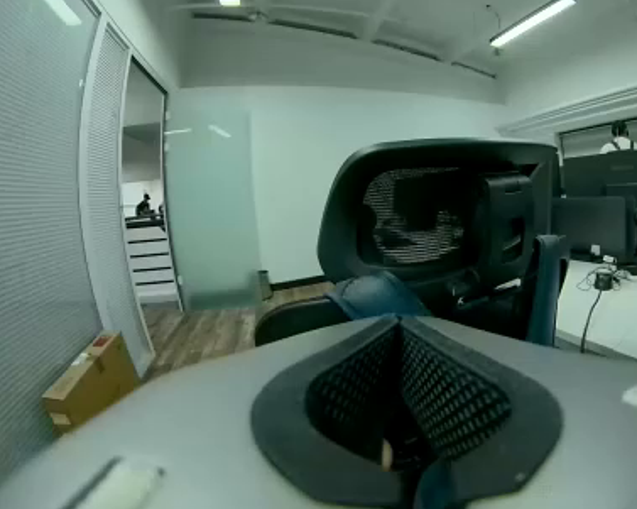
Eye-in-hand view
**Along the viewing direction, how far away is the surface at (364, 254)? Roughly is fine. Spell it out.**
twenty-eight centimetres

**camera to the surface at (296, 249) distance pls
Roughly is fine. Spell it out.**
three hundred twelve centimetres

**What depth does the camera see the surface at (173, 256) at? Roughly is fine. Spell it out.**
two hundred eighty-two centimetres

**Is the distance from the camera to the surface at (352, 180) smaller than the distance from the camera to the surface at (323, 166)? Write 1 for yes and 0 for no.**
1

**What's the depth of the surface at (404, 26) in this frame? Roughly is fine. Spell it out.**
two hundred thirty-nine centimetres

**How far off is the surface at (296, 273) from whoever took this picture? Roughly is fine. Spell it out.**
three hundred eighteen centimetres

